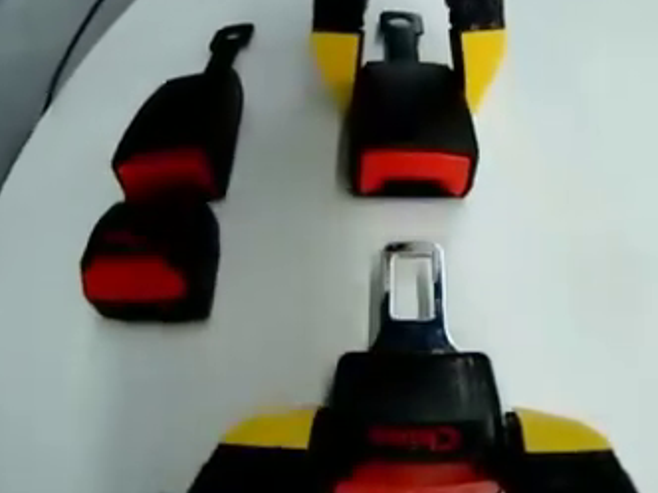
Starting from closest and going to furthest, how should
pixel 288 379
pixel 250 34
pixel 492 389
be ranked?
pixel 492 389 → pixel 288 379 → pixel 250 34

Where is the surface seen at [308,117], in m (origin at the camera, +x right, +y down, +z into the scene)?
(-0.012, -0.065, 0.206)

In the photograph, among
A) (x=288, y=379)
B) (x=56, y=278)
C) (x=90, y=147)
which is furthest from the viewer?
(x=90, y=147)

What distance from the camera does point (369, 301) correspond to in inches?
5.97

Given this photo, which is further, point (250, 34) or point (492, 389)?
point (250, 34)

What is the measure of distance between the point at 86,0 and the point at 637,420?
48.8 cm

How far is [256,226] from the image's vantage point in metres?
0.174

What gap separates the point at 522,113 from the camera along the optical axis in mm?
197

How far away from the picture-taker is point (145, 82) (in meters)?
0.243

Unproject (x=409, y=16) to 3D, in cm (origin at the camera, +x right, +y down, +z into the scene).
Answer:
(4.8, -15.0, 24.0)

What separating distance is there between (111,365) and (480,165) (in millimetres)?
181

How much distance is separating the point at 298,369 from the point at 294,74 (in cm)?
16.6

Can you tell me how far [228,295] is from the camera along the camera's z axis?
0.159 meters

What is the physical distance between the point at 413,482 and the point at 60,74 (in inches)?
14.29

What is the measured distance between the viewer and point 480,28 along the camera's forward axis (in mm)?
155

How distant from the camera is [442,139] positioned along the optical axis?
0.152m

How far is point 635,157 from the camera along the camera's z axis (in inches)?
6.92

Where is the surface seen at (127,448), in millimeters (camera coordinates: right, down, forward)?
(-77, 74, 130)

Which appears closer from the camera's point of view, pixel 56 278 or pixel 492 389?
pixel 492 389

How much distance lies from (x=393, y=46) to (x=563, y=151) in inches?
4.46

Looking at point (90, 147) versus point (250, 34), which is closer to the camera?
point (90, 147)

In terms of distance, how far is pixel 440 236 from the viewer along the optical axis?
163 mm

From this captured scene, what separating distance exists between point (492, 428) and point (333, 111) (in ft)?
0.543
